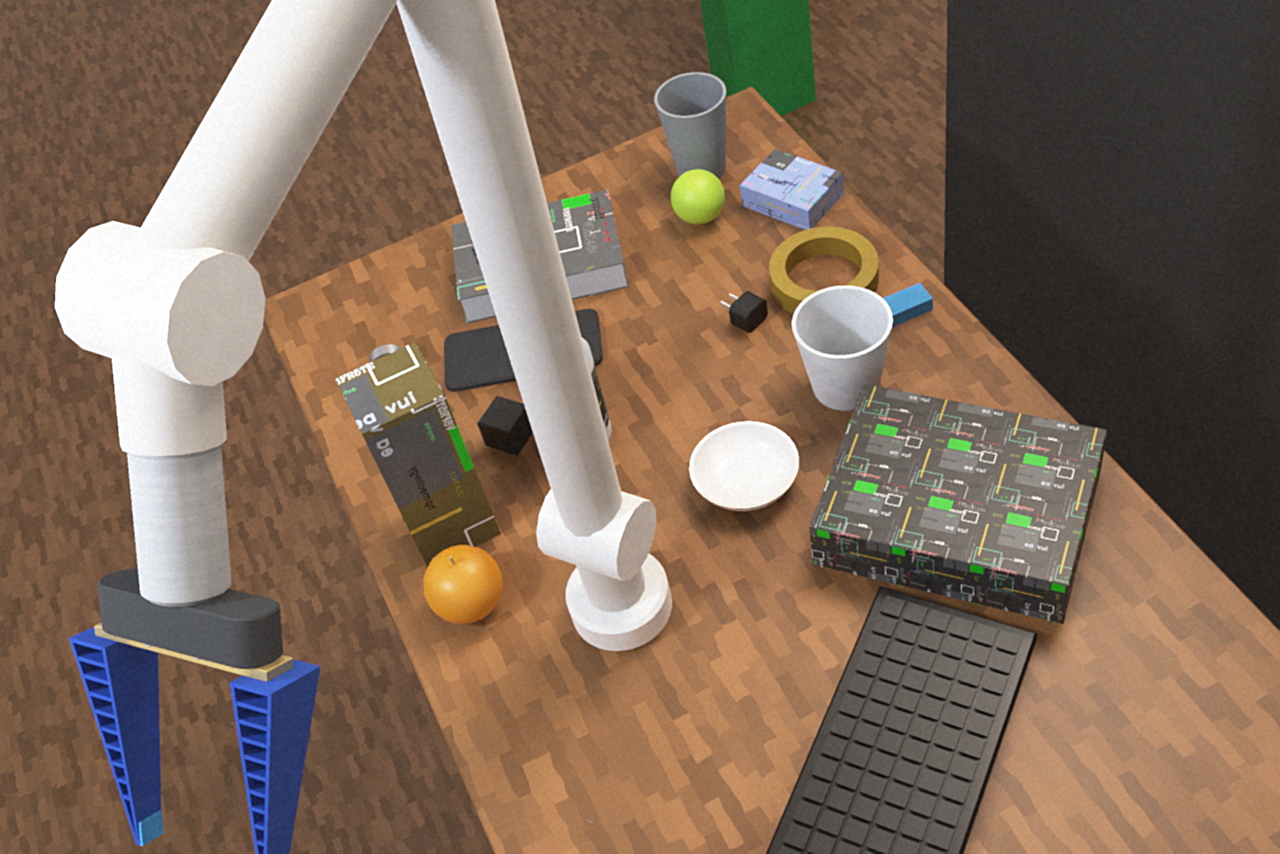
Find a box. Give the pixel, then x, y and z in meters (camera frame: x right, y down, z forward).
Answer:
(960,501), at (0.261, 0.061, 1.134)

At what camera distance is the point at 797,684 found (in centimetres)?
111.5

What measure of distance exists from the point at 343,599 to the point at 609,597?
1159 mm

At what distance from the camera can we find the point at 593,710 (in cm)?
112.9

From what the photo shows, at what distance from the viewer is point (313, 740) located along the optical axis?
2.04m

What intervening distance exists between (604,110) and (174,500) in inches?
90.98

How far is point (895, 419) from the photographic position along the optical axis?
3.931 ft

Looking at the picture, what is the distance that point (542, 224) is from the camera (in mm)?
845

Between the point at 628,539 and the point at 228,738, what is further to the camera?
the point at 228,738

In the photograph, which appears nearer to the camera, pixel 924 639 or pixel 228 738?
pixel 924 639

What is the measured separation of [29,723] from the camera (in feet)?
7.00

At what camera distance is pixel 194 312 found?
64.7 centimetres

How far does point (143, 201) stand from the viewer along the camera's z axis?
2.93 meters

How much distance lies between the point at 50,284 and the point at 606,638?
6.812ft

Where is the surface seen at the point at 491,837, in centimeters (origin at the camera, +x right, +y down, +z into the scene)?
(-11.4, 31.6, 107.3)

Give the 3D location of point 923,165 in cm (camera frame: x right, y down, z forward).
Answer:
(53.3, -49.2, 261.9)

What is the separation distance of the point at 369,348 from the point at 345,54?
0.79 meters

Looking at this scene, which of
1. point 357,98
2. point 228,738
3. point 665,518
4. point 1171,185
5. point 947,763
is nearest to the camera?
point 947,763
